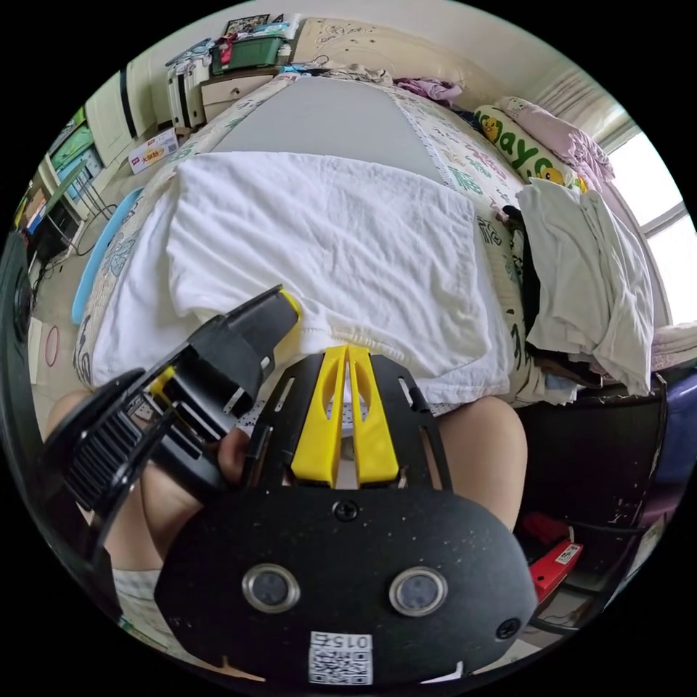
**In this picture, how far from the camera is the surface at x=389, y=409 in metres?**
0.078 m.

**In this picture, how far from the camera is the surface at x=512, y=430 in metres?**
0.203 m.

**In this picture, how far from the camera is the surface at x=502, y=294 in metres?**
0.310 m.

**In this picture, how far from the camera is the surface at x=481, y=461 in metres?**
0.192 m.

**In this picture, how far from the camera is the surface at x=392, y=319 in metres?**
0.213 m.

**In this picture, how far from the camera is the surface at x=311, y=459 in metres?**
0.062 m.

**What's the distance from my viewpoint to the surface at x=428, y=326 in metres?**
0.219 m.

